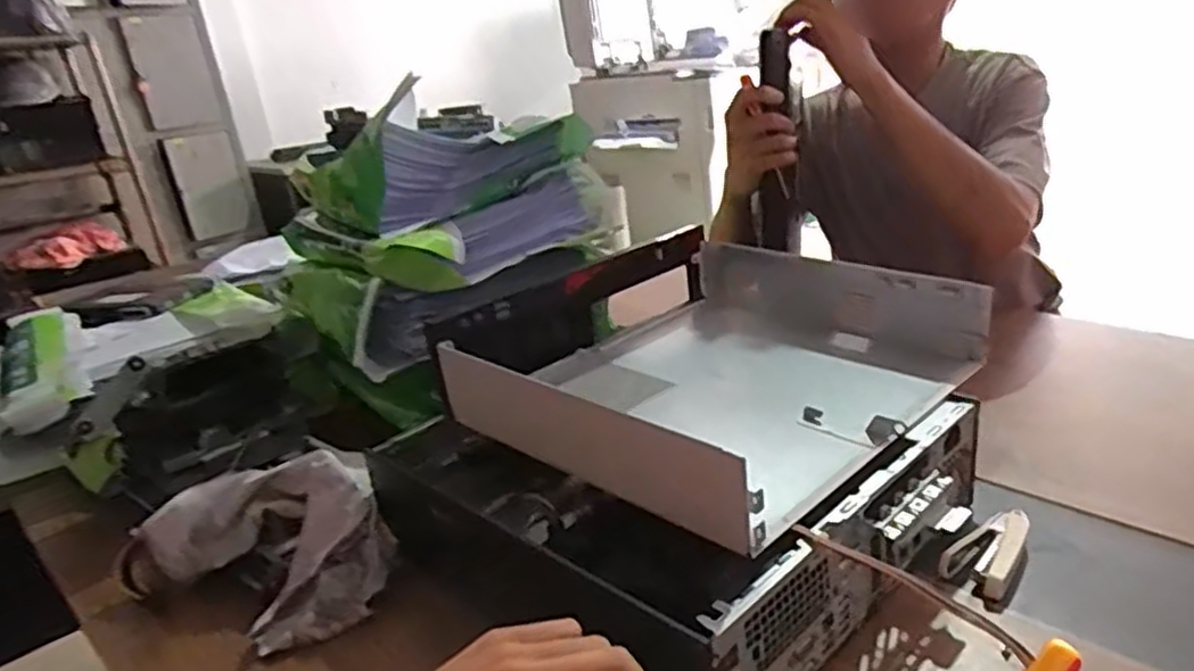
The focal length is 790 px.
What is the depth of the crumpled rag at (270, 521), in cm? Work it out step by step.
Edge pixels: (121, 582), (378, 504)
Actual size ≈ 22.0 cm
Size in pixels = √((378 − 121)² + (582 − 504)²) = 269 px
Distance from the camera = focal length × actual size / size in pixels = 790 × 22.0 / 269 = 64.6 cm
